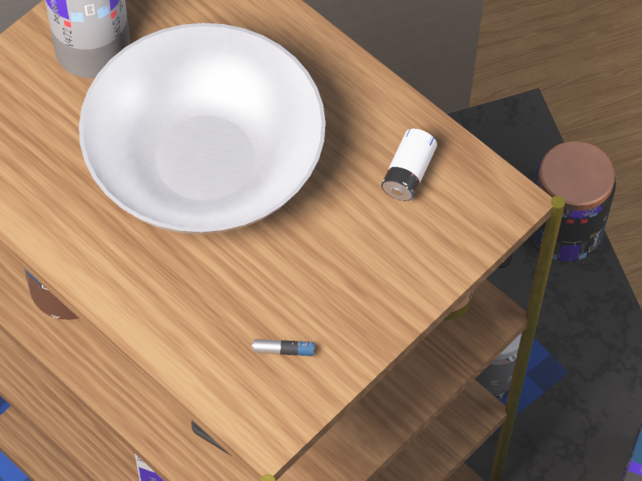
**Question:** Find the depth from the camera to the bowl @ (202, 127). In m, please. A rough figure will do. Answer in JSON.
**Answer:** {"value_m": 1.6}

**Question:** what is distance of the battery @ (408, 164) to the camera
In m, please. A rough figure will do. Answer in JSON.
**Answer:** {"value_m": 1.5}

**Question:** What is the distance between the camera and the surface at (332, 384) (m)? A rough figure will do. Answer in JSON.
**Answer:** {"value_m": 1.5}

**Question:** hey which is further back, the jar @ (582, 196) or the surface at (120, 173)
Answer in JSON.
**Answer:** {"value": "jar @ (582, 196)"}

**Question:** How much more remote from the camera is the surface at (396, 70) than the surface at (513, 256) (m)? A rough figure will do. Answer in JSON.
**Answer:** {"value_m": 0.3}

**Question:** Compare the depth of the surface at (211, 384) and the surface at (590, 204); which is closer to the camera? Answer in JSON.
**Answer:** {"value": "surface at (211, 384)"}

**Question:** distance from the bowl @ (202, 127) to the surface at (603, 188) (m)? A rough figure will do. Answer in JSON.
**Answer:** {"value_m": 0.7}

